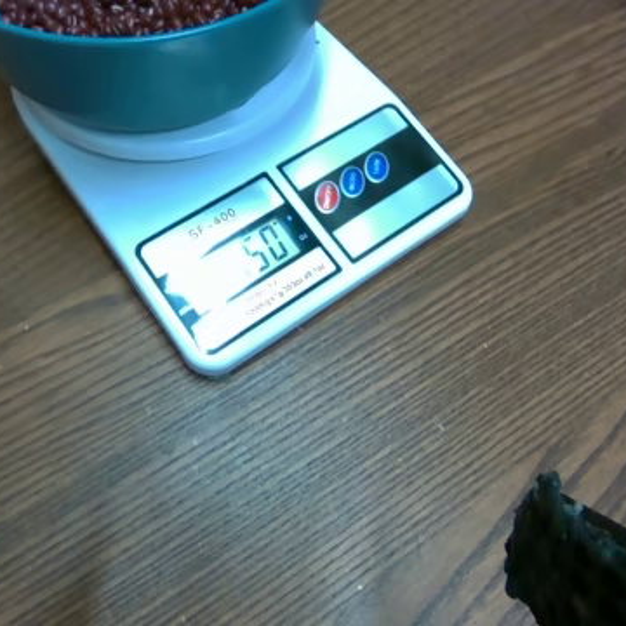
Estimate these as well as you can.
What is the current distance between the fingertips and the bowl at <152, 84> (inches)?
6 in
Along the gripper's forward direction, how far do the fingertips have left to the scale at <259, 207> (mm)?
167 mm
